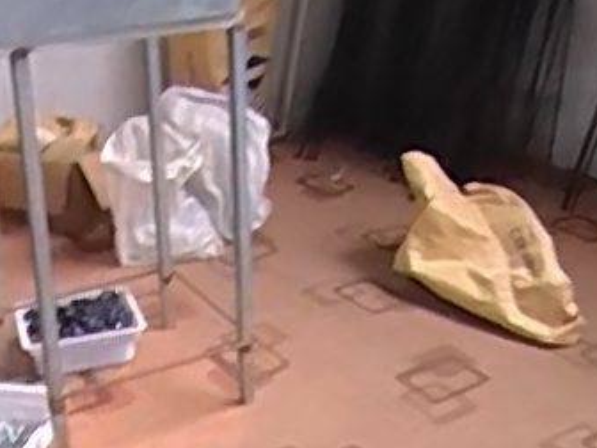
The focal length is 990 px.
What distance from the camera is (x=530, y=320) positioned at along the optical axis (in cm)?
219.8

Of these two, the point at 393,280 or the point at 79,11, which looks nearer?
the point at 79,11

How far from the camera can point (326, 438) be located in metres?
1.94

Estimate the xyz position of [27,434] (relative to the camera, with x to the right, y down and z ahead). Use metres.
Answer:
(-0.499, 0.388, 1.871)

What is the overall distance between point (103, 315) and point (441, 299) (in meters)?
0.76

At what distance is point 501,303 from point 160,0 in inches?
43.48

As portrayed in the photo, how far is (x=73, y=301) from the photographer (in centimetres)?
221.6

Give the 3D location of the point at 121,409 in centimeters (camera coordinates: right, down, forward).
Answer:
(-34.9, 36.6, 199.5)

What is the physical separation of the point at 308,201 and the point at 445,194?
665mm

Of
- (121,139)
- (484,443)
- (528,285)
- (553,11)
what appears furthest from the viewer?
(553,11)

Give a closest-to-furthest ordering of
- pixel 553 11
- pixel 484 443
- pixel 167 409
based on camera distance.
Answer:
1. pixel 484 443
2. pixel 167 409
3. pixel 553 11

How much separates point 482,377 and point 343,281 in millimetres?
520

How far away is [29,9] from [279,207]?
147.4cm

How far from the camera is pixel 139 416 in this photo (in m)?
1.98

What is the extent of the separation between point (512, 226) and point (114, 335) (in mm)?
943

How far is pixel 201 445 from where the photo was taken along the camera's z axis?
1901mm

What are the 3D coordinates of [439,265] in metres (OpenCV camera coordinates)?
(0.335, 0.099, 2.343)

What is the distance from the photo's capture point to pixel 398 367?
6.924 ft

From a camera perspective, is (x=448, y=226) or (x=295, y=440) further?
(x=448, y=226)

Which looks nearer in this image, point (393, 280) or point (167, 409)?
point (167, 409)

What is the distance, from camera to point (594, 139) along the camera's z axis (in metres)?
2.77

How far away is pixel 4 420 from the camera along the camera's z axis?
1.90m

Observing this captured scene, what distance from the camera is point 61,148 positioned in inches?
113.44
